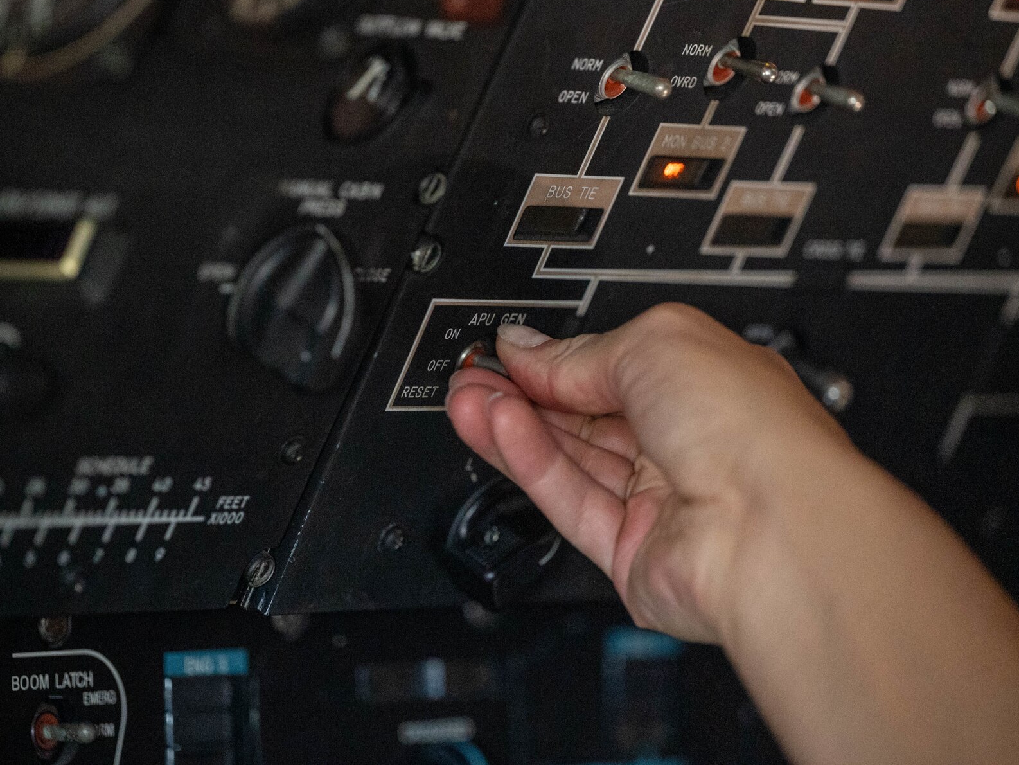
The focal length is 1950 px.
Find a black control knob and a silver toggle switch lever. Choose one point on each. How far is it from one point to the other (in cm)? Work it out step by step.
Black control knob: pixel (297, 306), depth ≈ 48.4 cm
Silver toggle switch lever: pixel (816, 375), depth ≈ 58.8 cm
Offset across the image ≈ 14.9 cm
Depth offset = 58.8 − 48.4 = 10.4 cm
Distance = √(offset across the image² + depth offset²) = √(14.9² + 10.4²) = 18.2 cm
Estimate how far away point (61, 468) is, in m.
0.47
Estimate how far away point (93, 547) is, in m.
0.49
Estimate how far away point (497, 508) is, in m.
0.56
